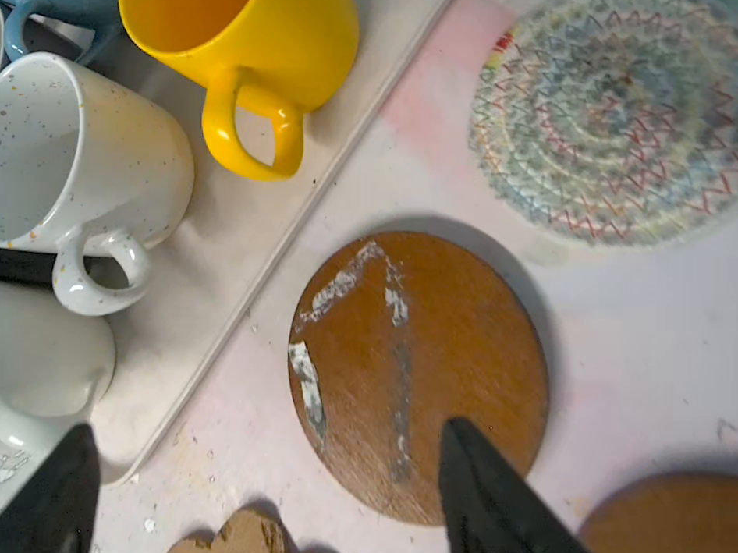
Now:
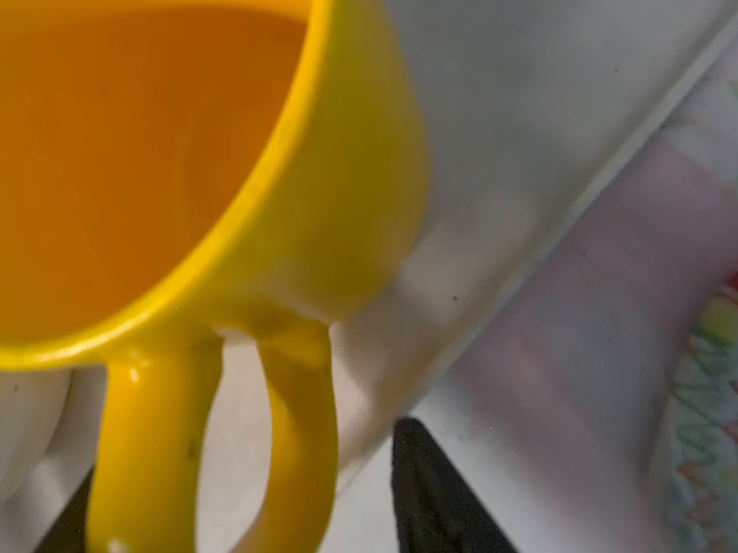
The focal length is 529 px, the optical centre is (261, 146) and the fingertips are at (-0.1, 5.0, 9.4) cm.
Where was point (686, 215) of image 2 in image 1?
[483, 22]
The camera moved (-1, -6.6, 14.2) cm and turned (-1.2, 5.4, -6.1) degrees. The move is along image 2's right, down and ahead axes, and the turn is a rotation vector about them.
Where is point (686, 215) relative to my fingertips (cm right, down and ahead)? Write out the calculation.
In image 1: (483, 22)
Lens distortion: small
Corrected for the turn = (483, 22) rotated by (1.2, -5.4, 6.1) degrees = (439, 36)
Disparity in x = 439 − 686 = -247 px
Pixels from centre = 439 − 261 = 178 px
Depth = (focal length × move right − pixels from centre × move ahead) ÷ disparity = (529 × (-1) − 178 × 14.2) ÷ (-247) = (-529 − 2527.6) ÷ (-247) = -3056.6 ÷ (-247) = 12.4 cm
Right of the camera = (x − centre x) × depth ÷ focal length = (686 − 261) × 12.4 ÷ 529 = 10.0 cm
Down from the camera = (y − centre y) × depth ÷ focal length = (215 − 146) × 12.4 ÷ 529 = 1.6 cm
Offset = (right, down, depth) − fingertips = (10.0, 1.6, 12.4) − (-0.1, 5.0, 9.4) = (10.1, -3.4, 3.0) cm
Between the fingers? no
